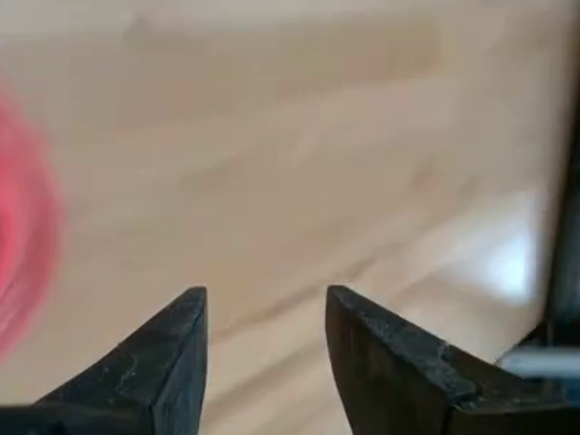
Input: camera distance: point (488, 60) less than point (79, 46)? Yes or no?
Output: no
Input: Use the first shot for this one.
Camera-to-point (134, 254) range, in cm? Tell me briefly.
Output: The camera is separated from point (134, 254) by 24.0cm.
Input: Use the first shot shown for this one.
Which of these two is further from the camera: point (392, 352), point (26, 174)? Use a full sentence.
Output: Between point (392, 352) and point (26, 174), the greater distance from the camera belongs to point (26, 174).
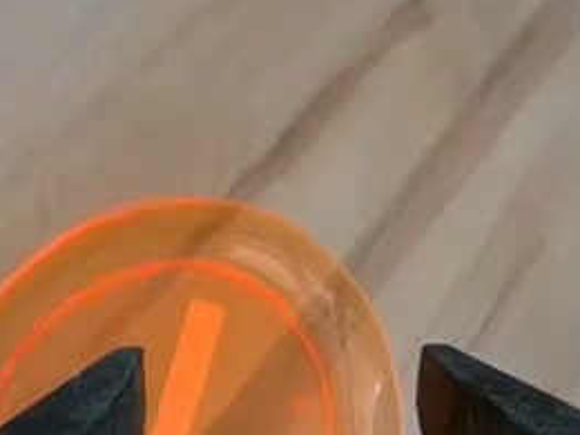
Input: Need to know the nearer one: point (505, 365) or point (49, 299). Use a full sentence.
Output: Of the two, point (505, 365) and point (49, 299), the one nearest the camera is point (49, 299).
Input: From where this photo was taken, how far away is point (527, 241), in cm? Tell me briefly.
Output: The distance from the camera to point (527, 241) is 31.2cm.
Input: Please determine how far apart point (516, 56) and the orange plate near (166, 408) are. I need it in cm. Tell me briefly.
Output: Point (516, 56) and the orange plate near (166, 408) are 20.9cm apart.
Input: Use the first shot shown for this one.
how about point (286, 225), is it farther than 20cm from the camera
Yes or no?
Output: yes
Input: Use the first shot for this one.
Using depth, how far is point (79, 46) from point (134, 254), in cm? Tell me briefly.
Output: Straight-line distance, point (79, 46) to point (134, 254): 10.7cm.
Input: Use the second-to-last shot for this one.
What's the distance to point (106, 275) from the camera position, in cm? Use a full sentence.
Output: Seen from the camera, point (106, 275) lies at a depth of 23.2cm.
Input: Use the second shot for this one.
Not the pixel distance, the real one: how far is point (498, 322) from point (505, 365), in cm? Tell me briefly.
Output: The 3D distance between point (498, 322) and point (505, 365) comes to 1.8cm.
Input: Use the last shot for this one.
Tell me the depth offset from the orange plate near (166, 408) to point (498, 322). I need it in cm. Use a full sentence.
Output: The distance from the camera to point (498, 322) exceeds that to the orange plate near (166, 408) by 9.6cm.
